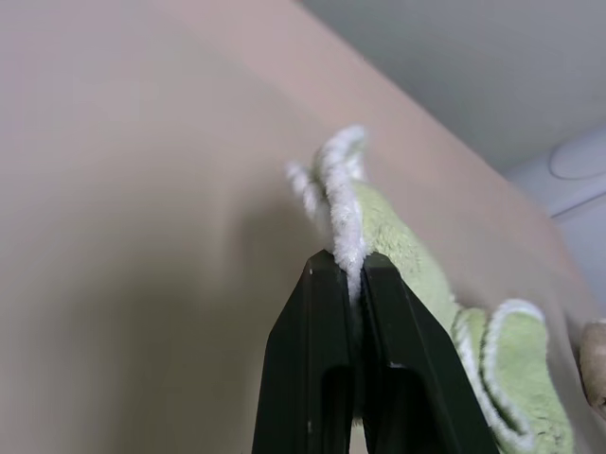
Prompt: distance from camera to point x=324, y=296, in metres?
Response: around 0.070 metres

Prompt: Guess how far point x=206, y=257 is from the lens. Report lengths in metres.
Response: around 0.161 metres

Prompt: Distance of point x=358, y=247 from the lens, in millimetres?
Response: around 81 millimetres

